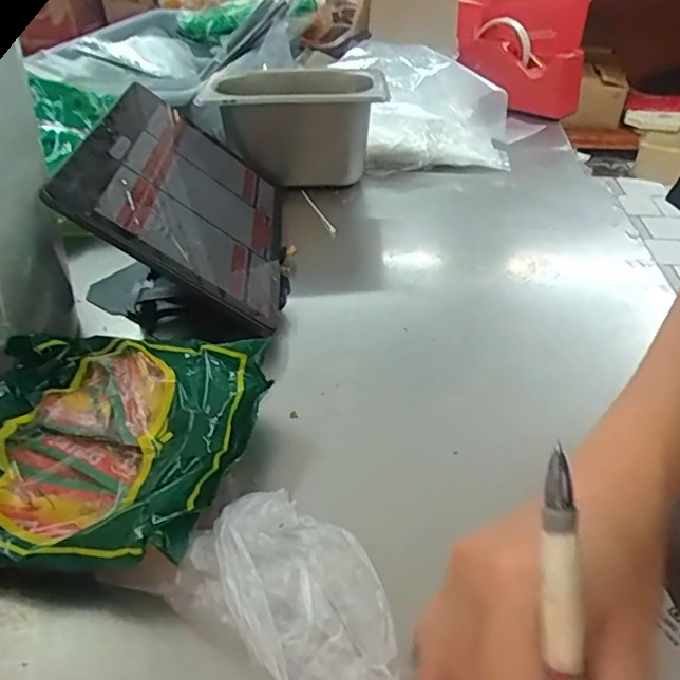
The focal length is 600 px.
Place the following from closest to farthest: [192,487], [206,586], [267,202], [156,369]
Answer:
[206,586] < [192,487] < [156,369] < [267,202]

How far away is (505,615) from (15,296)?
0.295 metres

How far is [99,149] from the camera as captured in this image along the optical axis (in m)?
0.407

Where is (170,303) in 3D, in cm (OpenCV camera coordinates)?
(-12.4, -2.7, 43.9)

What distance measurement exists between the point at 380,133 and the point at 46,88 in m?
0.341

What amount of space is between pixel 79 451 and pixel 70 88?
0.432 m

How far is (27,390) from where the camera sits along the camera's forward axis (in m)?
0.335

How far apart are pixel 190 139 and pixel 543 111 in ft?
1.694

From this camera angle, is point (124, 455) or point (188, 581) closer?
point (188, 581)

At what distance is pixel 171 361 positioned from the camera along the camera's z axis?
0.346 metres

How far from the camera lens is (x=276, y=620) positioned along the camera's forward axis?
0.720 feet

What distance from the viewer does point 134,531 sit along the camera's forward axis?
26.0 cm

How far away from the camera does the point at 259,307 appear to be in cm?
40.6

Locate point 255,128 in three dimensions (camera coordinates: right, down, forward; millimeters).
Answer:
(-86, -214, 603)

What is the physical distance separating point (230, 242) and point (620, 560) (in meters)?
0.334

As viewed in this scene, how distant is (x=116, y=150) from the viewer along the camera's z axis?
1.384 feet

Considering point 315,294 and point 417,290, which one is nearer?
point 315,294

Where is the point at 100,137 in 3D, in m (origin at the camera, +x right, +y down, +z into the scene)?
(-0.166, -0.141, 0.416)

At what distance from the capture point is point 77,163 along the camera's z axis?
376mm

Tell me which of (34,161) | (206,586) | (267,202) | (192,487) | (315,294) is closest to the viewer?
(206,586)

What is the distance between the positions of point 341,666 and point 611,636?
90mm

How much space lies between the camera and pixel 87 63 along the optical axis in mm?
646

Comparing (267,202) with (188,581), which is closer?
(188,581)
